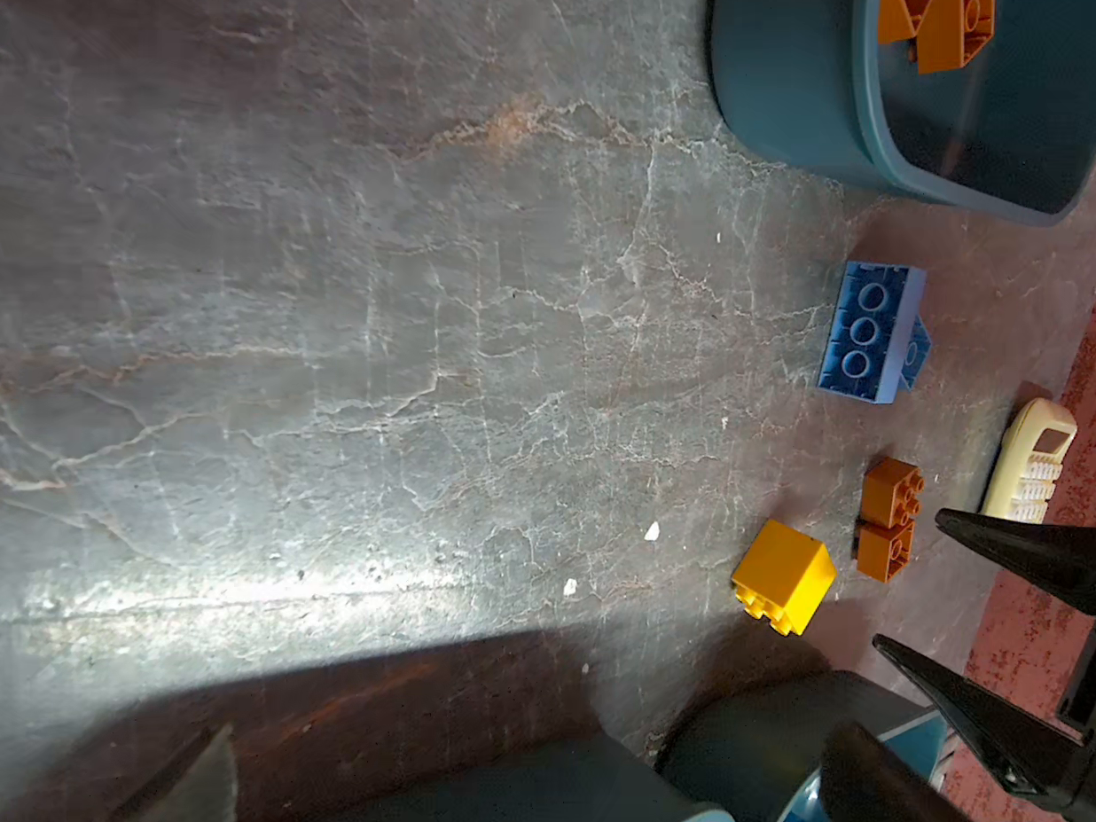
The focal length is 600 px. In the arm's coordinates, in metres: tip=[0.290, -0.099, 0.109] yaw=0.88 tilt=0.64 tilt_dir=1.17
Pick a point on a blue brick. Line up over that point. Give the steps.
Blue brick: at (881, 293)
Going straight down, the gripper lands at: (318, 517)
Offset right in the picture ~ 0.281 m
Offset up in the picture ~ 0.045 m
Picture right, in the arm's axes = (cos(yaw), sin(yaw)) = (cos(0.88), sin(0.88)) = (0.637, 0.771)
Picture up, in the arm's axes = (-sin(yaw), cos(yaw)) = (-0.771, 0.637)
Move = offset right * picture right + offset up * picture up = 0.281 * (0.637, 0.771) + 0.045 * (-0.771, 0.637) = (0.144, 0.245) m
Goal = tip + move = (0.290, -0.099) + (0.144, 0.245) = (0.434, 0.146) m
Length of the move = sqrt(0.144**2 + 0.245**2) = 0.284 m
Already lined up (within 0.02 m)? 0.284 >= 0.02, so no
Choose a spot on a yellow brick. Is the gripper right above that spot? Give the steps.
Yellow brick: at (786, 573)
Going straight down, the gripper lands at: (318, 517)
Offset right in the picture ~ 0.220 m
Offset up in the picture ~ -0.083 m
Picture right, in the arm's axes = (cos(yaw), sin(yaw)) = (cos(0.88), sin(0.88)) = (0.637, 0.771)
Picture up, in the arm's axes = (-sin(yaw), cos(yaw)) = (-0.771, 0.637)
Move = offset right * picture right + offset up * picture up = 0.220 * (0.637, 0.771) + (-0.083) * (-0.771, 0.637) = (0.204, 0.117) m
Goal = tip + move = (0.290, -0.099) + (0.204, 0.117) = (0.494, 0.018) m
Length of the move = sqrt(0.204**2 + 0.117**2) = 0.235 m
Lined up (within 0.02 m)? 0.235 >= 0.02, so no
